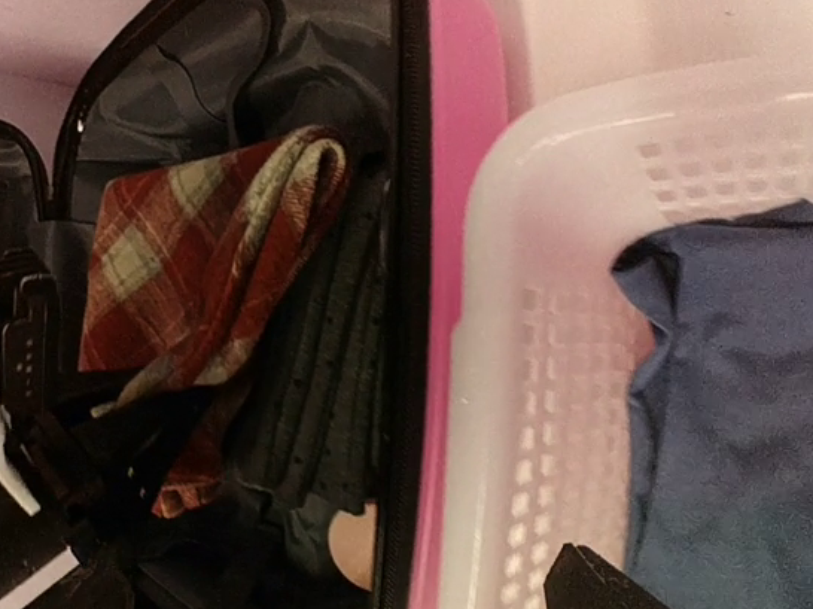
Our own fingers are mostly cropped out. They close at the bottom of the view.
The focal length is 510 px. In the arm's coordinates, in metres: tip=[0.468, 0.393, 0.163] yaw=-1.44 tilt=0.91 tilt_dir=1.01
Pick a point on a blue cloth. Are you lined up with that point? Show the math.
Blue cloth: at (727, 398)
Where the gripper would land if lowered straight down: (484, 518)
Offset right in the picture ~ 0.063 m
Offset up in the picture ~ 0.028 m
Picture right, in the arm's axes = (cos(yaw), sin(yaw)) = (cos(-1.44), sin(-1.44)) = (0.130, -0.991)
Picture up, in the arm's axes = (-sin(yaw), cos(yaw)) = (0.991, 0.130)
Move = offset right * picture right + offset up * picture up = 0.063 * (0.130, -0.991) + 0.028 * (0.991, 0.130) = (0.036, -0.059) m
Goal = tip + move = (0.468, 0.393) + (0.036, -0.059) = (0.504, 0.334) m
Distance to move = sqrt(0.036**2 + (-0.059)**2) = 0.069 m
Lined up (within 0.02 m)? 0.069 >= 0.02, so no
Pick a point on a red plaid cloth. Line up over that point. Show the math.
Red plaid cloth: at (151, 308)
Where the gripper would land if lowered straight down: (484, 518)
Offset right in the picture ~ -0.261 m
Offset up in the picture ~ 0.086 m
Picture right, in the arm's axes = (cos(yaw), sin(yaw)) = (cos(-1.44), sin(-1.44)) = (0.130, -0.991)
Picture up, in the arm's axes = (-sin(yaw), cos(yaw)) = (0.991, 0.130)
Move = offset right * picture right + offset up * picture up = -0.261 * (0.130, -0.991) + 0.086 * (0.991, 0.130) = (0.051, 0.270) m
Goal = tip + move = (0.468, 0.393) + (0.051, 0.270) = (0.519, 0.663) m
Distance to move = sqrt(0.051**2 + 0.270**2) = 0.275 m
Already lined up (within 0.02 m)? 0.275 >= 0.02, so no
